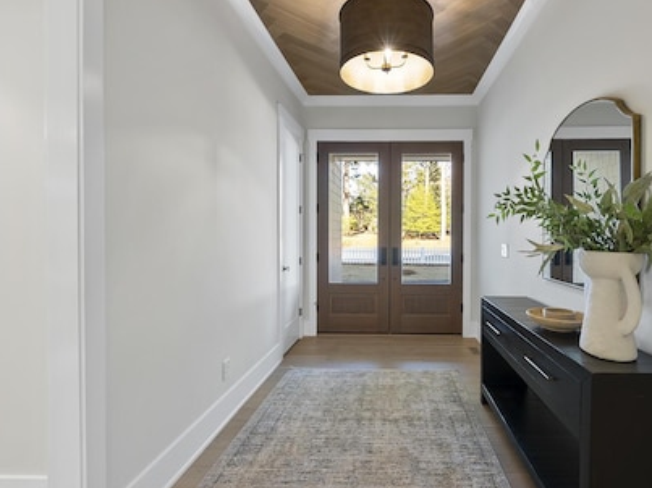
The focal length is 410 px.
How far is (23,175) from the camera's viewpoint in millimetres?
1913

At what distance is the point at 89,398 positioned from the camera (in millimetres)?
1586

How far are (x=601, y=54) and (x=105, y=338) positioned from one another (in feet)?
8.23

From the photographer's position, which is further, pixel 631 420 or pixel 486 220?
pixel 486 220

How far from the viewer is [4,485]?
1944 millimetres

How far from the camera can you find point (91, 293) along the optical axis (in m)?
1.59

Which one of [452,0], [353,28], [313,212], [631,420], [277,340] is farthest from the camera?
[313,212]

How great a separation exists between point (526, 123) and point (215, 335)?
2631mm

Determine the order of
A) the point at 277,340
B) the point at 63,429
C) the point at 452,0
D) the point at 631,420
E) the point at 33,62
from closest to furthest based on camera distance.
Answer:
the point at 631,420
the point at 63,429
the point at 33,62
the point at 452,0
the point at 277,340

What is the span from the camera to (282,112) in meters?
3.98

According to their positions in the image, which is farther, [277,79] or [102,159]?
[277,79]

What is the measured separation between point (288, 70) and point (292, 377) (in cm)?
287

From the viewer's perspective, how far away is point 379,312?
16.2 feet

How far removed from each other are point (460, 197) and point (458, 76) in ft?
4.64

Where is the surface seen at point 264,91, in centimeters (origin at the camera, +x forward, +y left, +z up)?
(359, 49, 131)

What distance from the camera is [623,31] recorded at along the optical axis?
5.24 ft

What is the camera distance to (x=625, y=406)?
1.19 metres

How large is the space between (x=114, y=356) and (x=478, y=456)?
1.86 meters

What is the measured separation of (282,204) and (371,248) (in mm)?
1369

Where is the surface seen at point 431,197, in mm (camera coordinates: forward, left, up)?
(4776, -1304, 560)

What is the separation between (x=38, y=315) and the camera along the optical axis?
1.91 m

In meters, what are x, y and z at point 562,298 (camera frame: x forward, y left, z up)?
(2.19, -1.38, -0.32)

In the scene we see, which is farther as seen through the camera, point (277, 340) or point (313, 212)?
point (313, 212)
